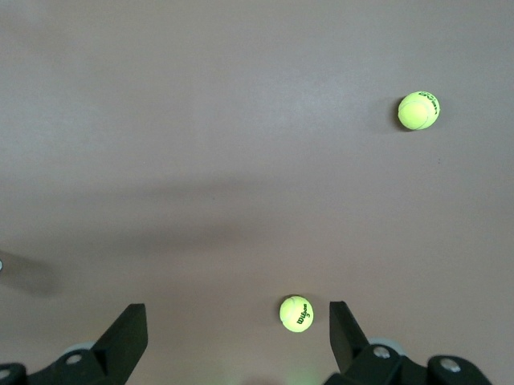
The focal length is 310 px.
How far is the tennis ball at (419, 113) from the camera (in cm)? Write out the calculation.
Actual size ≈ 6.5 cm
Edges: (419, 91), (419, 129)
Size in the image = 129 − 91 = 38 px
Depth = focal length × actual size ÷ size in the image = 310 × 6.5 ÷ 38 = 53.0 cm
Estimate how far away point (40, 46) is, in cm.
57.9
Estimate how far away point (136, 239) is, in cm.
64.6
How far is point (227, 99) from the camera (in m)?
0.591
